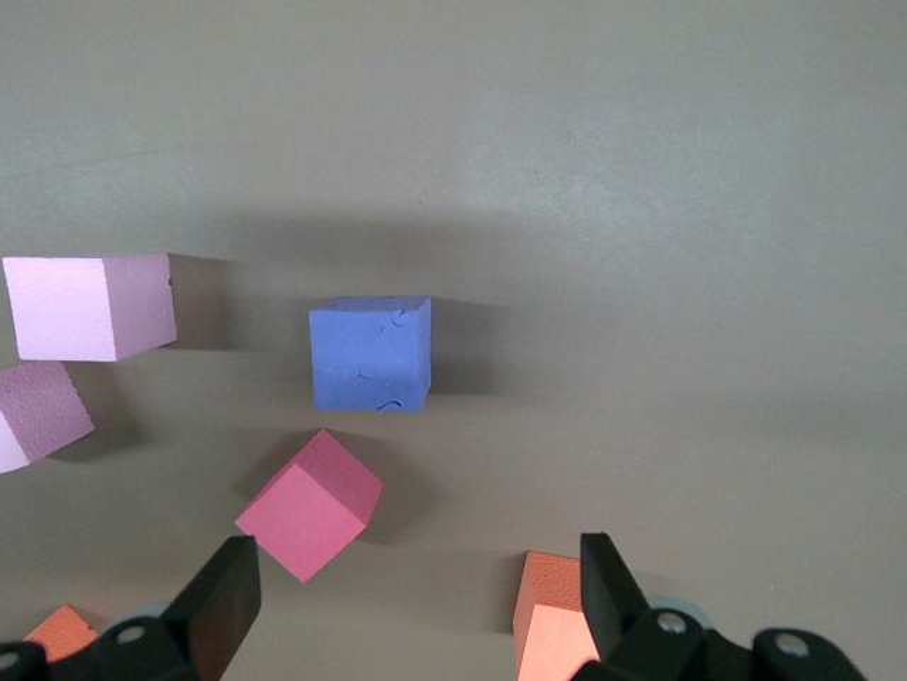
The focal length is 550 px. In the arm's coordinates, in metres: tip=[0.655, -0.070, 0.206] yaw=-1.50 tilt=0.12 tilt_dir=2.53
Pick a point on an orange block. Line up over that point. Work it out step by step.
Orange block: at (556, 646)
Where the gripper would land: (460, 367)
Offset right in the picture ≈ 0.062 m
Offset up in the picture ≈ -0.167 m
Picture right, in the arm's axes = (cos(yaw), sin(yaw)) = (cos(-1.50), sin(-1.50)) = (0.071, -0.997)
Picture up, in the arm's axes = (-sin(yaw), cos(yaw)) = (0.997, 0.071)
Move = offset right · picture right + offset up · picture up = 0.062 · (0.071, -0.997) + (-0.167) · (0.997, 0.071) = (-0.162, -0.074) m
Target = tip + move = (0.655, -0.070) + (-0.162, -0.074) = (0.493, -0.144) m
Distance to move = √((-0.162)² + (-0.074)²) = 0.178 m
Lined up before the move (within 0.02 m)? 0.178 ≥ 0.02, so no
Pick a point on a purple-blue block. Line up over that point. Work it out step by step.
Purple-blue block: at (370, 341)
Where the gripper would land: (460, 367)
Offset right in the picture ≈ -0.047 m
Offset up in the picture ≈ 0.030 m
Picture right, in the arm's axes = (cos(yaw), sin(yaw)) = (cos(-1.50), sin(-1.50)) = (0.071, -0.997)
Picture up, in the arm's axes = (-sin(yaw), cos(yaw)) = (0.997, 0.071)
Move = offset right · picture right + offset up · picture up = -0.047 · (0.071, -0.997) + 0.030 · (0.997, 0.071) = (0.027, 0.049) m
Target = tip + move = (0.655, -0.070) + (0.027, 0.049) = (0.682, -0.021) m
Distance to move = √(0.027² + 0.049²) = 0.056 m
Lined up before the move (within 0.02 m)? 0.056 ≥ 0.02, so no
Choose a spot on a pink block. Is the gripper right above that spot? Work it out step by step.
Pink block: at (316, 504)
Where the gripper would land: (460, 367)
Offset right in the picture ≈ -0.084 m
Offset up in the picture ≈ -0.071 m
Picture right, in the arm's axes = (cos(yaw), sin(yaw)) = (cos(-1.50), sin(-1.50)) = (0.071, -0.997)
Picture up, in the arm's axes = (-sin(yaw), cos(yaw)) = (0.997, 0.071)
Move = offset right · picture right + offset up · picture up = -0.084 · (0.071, -0.997) + (-0.071) · (0.997, 0.071) = (-0.077, 0.079) m
Target = tip + move = (0.655, -0.070) + (-0.077, 0.079) = (0.578, 0.009) m
Distance to move = √((-0.077)² + 0.079²) = 0.110 m
Lined up (within 0.02 m)? 0.110 ≥ 0.02, so no
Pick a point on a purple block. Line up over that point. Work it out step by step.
Purple block: at (43, 410)
Where the gripper would land: (460, 367)
Offset right in the picture ≈ -0.272 m
Offset up in the picture ≈ -0.022 m
Picture right, in the arm's axes = (cos(yaw), sin(yaw)) = (cos(-1.50), sin(-1.50)) = (0.071, -0.997)
Picture up, in the arm's axes = (-sin(yaw), cos(yaw)) = (0.997, 0.071)
Move = offset right · picture right + offset up · picture up = -0.272 · (0.071, -0.997) + (-0.022) · (0.997, 0.071) = (-0.041, 0.270) m
Target = tip + move = (0.655, -0.070) + (-0.041, 0.270) = (0.614, 0.200) m
Distance to move = √((-0.041)² + 0.270²) = 0.273 m
Lined up before the move (within 0.02 m)? 0.273 ≥ 0.02, so no
